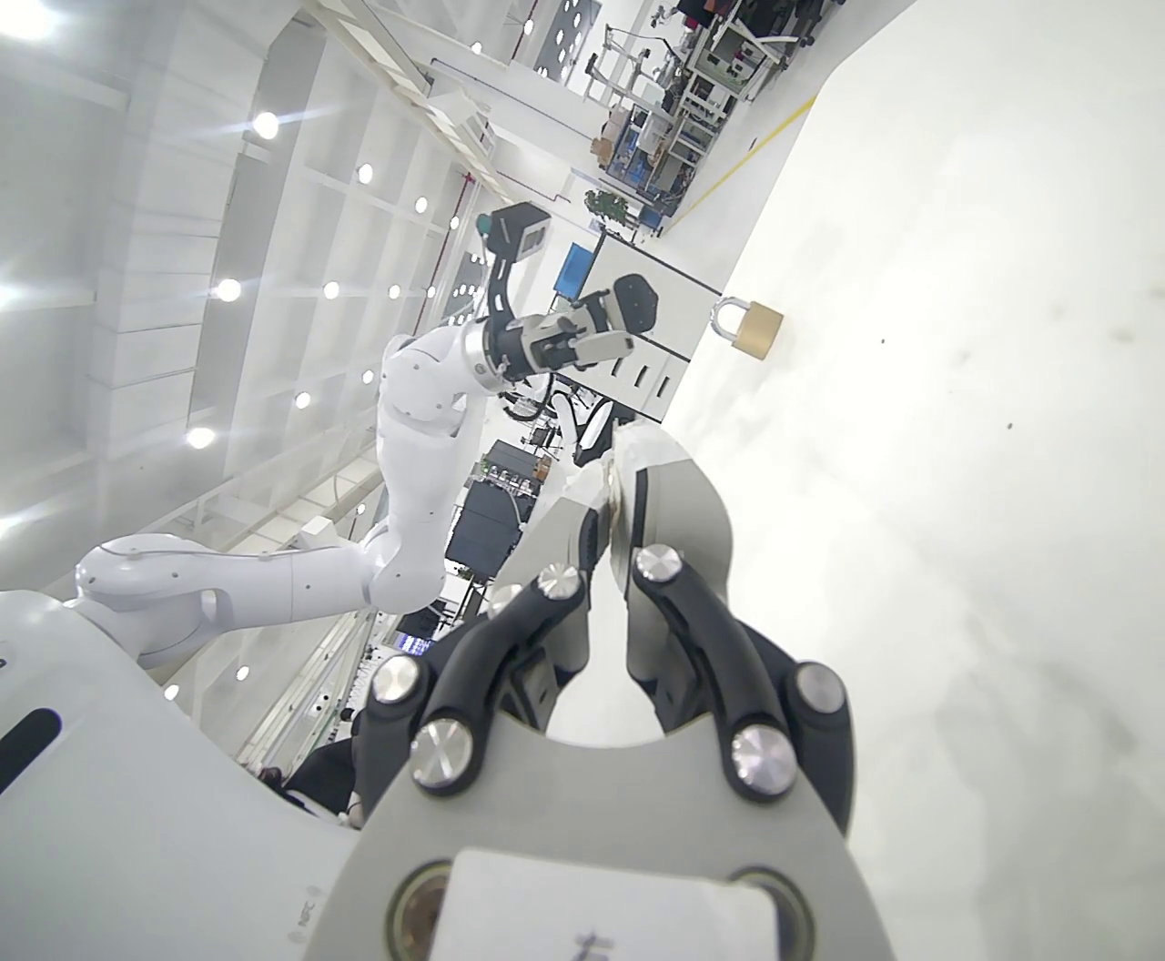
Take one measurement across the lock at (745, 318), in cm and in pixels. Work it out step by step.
Actual size ≈ 4.4 cm
Edges: (733, 347), (753, 301)
Size in pixels = √((753 - 733)² + (347 - 301)²) = 50 px
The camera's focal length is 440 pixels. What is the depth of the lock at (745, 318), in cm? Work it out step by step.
Distance from the camera = focal length · actual size / size in pixels = 440 · 4.4 / 50 = 38.7 cm
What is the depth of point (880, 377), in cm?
24.1
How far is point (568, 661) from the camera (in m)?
0.086
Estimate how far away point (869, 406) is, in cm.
24.1
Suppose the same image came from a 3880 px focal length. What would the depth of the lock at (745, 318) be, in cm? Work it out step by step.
Distance from the camera = focal length · actual size / size in pixels = 3880 · 4.4 / 50 = 341.4 cm
